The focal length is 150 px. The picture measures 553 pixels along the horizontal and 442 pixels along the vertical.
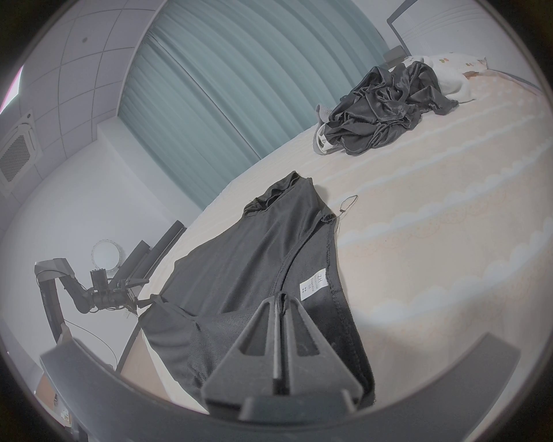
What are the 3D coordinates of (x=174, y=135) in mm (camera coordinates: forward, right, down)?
(1652, -1420, -1189)

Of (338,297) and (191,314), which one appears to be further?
(191,314)

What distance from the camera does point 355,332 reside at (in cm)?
8.1

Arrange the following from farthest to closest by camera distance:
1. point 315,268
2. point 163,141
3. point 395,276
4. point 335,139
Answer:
1. point 163,141
2. point 335,139
3. point 315,268
4. point 395,276

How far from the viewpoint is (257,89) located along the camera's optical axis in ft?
3.84

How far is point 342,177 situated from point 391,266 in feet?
0.58

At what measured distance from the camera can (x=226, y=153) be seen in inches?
68.94

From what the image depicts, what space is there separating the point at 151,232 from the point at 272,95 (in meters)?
2.53

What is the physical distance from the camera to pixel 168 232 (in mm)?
2056

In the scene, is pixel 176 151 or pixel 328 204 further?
pixel 176 151

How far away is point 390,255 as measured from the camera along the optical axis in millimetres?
103

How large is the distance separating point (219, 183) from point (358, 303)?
2312mm

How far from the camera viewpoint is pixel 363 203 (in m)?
0.16

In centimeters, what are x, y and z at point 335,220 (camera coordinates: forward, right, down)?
(17.2, 7.1, -0.1)

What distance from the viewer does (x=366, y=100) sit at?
0.23 metres

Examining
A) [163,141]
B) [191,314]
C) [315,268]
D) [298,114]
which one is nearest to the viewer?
[315,268]

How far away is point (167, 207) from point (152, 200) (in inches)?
10.65

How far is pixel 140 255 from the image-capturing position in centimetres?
164.8

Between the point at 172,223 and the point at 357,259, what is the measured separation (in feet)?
9.08

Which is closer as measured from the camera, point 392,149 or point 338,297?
point 338,297

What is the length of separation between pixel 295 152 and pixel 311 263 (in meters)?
0.58

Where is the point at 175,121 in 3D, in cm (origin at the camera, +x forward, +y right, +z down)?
(149.2, -132.1, -131.5)

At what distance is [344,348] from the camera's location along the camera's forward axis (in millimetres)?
73
